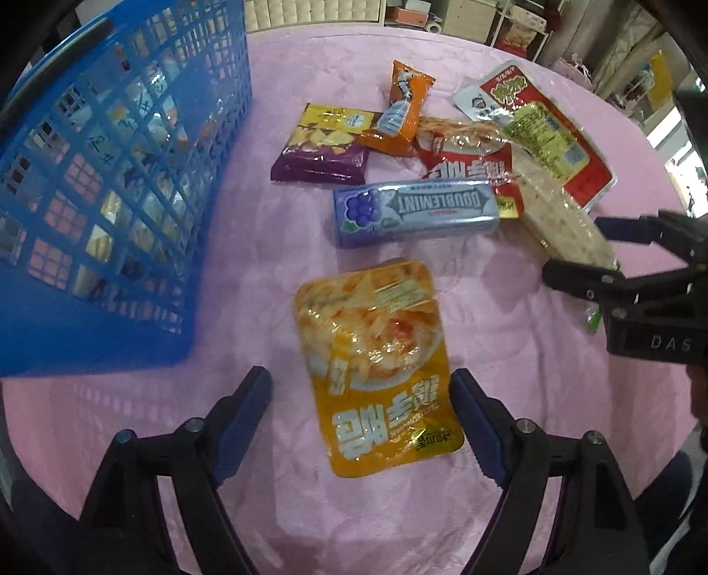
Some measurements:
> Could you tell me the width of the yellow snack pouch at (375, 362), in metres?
Approximately 0.059 metres.
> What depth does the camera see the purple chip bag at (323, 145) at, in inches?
Maybe 5.3 inches.
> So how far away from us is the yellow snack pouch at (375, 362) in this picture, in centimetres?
Approximately 10.8 centimetres.
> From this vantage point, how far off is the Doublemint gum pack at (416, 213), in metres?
Maybe 0.111 metres.
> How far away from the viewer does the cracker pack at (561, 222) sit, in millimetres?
Close to 127 millimetres.
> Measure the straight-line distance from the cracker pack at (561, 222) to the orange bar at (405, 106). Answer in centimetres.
Straight line: 11.9 centimetres.
